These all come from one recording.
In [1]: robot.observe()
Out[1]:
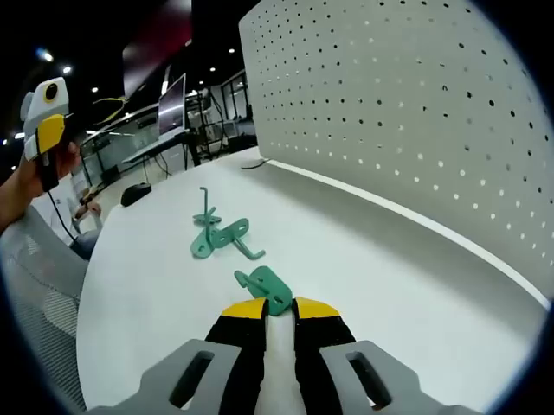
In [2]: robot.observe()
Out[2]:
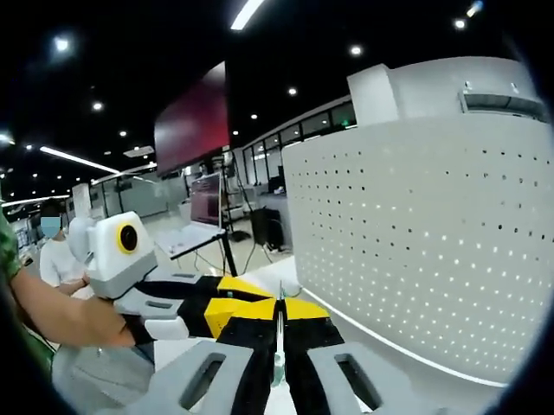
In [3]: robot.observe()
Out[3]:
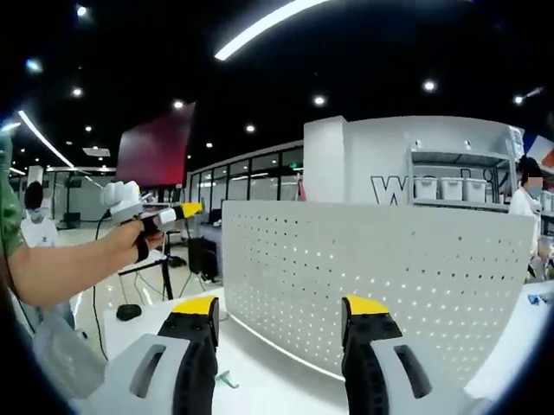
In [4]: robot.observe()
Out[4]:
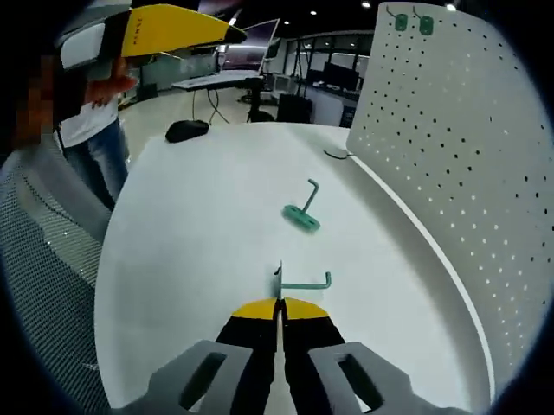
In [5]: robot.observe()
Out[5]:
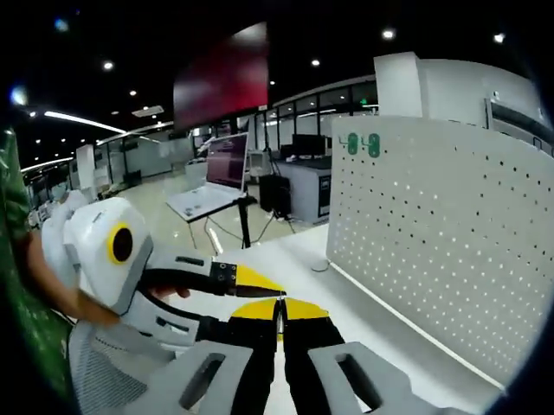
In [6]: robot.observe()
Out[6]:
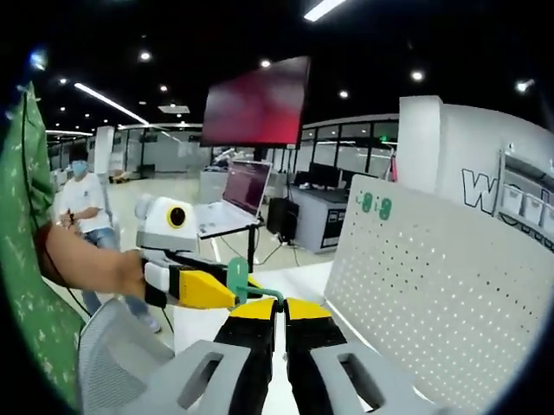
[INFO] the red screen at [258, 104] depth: 592 mm
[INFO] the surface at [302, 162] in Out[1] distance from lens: 308 mm
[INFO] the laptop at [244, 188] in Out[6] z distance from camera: 822 mm
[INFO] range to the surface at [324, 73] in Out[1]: 182 mm
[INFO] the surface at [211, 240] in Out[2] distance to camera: 683 mm
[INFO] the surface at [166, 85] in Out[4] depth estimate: 3745 mm
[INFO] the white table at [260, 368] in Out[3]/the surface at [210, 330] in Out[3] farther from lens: the white table at [260, 368] in Out[3]
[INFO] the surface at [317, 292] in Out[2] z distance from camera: 415 mm
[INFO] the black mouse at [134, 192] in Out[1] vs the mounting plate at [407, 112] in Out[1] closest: the mounting plate
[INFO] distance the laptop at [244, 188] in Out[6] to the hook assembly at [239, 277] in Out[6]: 725 mm
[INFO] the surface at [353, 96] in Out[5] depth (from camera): 3058 mm
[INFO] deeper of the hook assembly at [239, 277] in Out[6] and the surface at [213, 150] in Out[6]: the surface at [213, 150] in Out[6]
